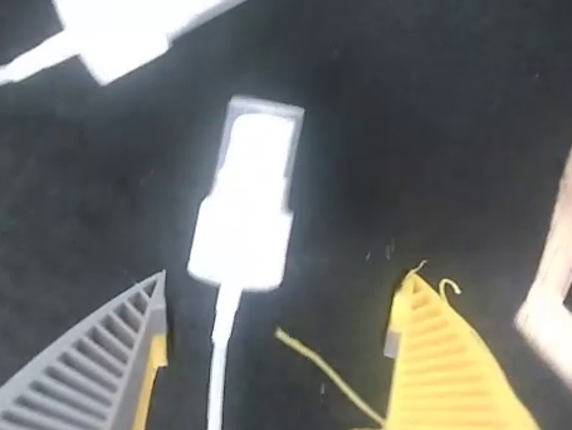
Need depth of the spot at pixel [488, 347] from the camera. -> 16.5 cm.
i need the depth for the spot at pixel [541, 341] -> 16.4 cm.
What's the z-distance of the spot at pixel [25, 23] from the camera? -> 14.9 cm.
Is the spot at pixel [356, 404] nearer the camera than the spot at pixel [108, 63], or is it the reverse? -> The spot at pixel [108, 63].
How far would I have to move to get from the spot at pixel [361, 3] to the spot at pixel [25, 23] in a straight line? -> 8.9 cm.
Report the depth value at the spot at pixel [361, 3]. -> 14.8 cm.
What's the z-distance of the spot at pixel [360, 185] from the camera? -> 15.6 cm.
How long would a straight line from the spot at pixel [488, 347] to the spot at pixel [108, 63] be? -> 12.8 cm.
